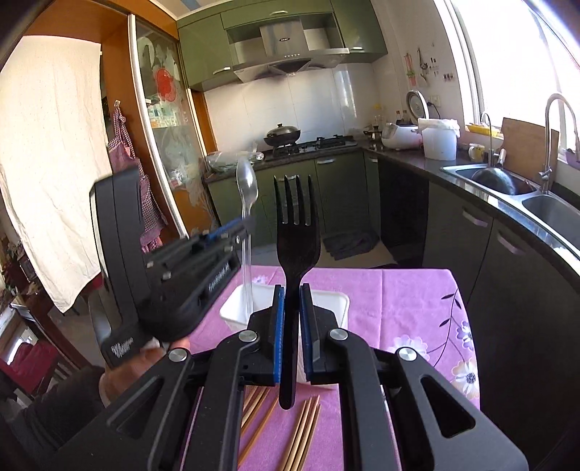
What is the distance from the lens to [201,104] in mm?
1727

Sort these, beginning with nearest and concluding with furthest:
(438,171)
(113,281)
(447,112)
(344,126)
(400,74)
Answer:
1. (113,281)
2. (438,171)
3. (447,112)
4. (400,74)
5. (344,126)

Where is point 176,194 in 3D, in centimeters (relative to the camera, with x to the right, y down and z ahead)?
(-70.2, -27.9, 126.7)

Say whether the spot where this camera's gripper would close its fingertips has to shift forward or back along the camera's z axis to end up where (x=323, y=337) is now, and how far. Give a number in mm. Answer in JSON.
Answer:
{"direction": "back", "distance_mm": 51}

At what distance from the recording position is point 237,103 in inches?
72.44

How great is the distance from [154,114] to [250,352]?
1.509 m

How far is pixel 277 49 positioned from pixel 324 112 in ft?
2.601

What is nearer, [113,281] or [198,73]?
[113,281]

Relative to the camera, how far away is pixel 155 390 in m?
0.048

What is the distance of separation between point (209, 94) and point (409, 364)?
240.5cm

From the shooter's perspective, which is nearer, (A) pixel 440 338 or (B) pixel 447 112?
(A) pixel 440 338

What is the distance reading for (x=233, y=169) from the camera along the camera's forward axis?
1708 mm

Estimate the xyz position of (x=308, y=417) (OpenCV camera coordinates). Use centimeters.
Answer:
(2.9, 25.1, 23.8)

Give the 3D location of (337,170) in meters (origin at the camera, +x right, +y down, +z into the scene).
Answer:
(0.389, -0.539, 1.672)

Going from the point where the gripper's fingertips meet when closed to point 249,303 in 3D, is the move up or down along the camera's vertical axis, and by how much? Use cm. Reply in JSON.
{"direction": "down", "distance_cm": 4.3}

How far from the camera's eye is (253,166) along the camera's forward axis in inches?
65.30

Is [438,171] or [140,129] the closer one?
[438,171]

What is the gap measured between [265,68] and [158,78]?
2.900 feet

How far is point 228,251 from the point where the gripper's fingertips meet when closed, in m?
0.061

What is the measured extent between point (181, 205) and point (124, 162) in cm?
47.7

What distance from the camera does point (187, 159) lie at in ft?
4.811

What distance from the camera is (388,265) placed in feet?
4.968

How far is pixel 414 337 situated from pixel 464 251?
570mm

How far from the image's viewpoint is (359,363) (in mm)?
59

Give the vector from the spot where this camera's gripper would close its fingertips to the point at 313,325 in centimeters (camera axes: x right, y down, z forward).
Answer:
(0.9, -0.3, -4.7)

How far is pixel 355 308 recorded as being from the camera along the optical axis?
403mm

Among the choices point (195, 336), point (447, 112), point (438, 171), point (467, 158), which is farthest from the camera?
point (447, 112)
